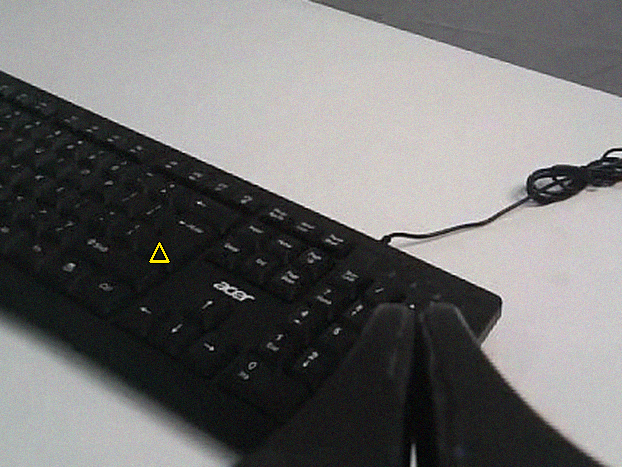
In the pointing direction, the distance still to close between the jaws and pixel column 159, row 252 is 0.235 m.
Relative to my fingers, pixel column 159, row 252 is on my left.
